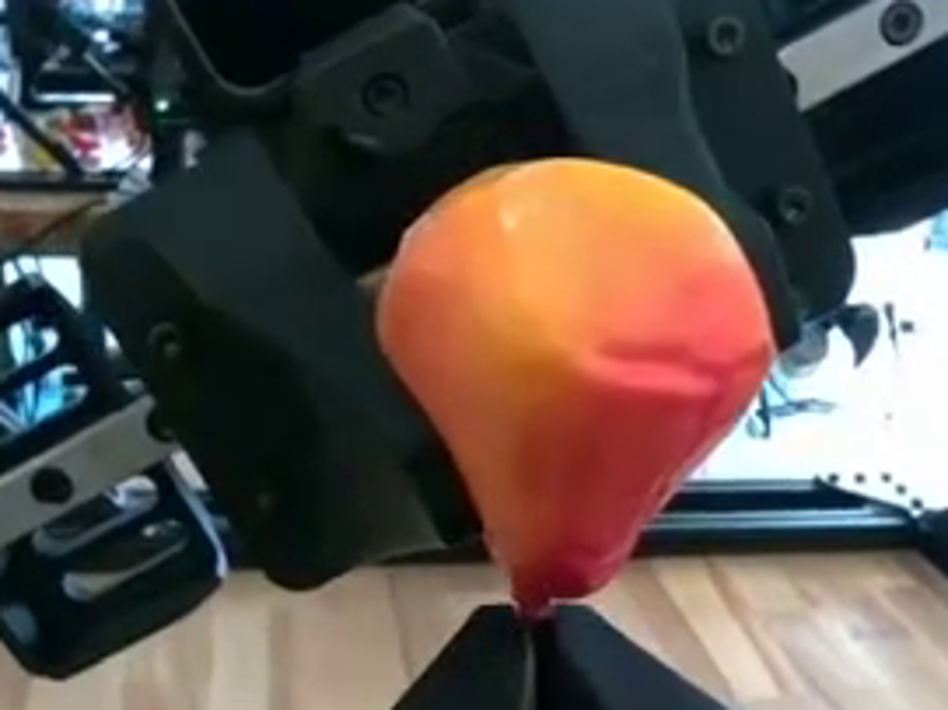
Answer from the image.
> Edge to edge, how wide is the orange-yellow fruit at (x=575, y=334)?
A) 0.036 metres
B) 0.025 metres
B
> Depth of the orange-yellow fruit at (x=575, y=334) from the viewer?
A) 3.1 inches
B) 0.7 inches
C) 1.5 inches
A
